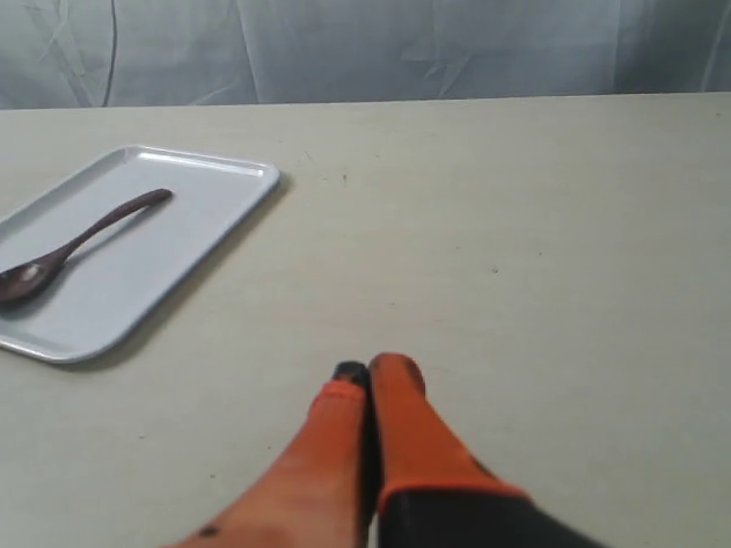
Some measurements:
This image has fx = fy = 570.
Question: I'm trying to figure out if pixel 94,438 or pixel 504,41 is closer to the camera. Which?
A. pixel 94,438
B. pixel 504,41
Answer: A. pixel 94,438

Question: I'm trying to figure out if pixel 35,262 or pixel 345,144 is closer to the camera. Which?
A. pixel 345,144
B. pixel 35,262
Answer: B. pixel 35,262

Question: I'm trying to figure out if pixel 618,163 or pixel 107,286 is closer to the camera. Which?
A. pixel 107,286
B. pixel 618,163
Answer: A. pixel 107,286

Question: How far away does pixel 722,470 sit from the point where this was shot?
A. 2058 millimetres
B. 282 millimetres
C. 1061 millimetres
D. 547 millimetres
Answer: B. 282 millimetres

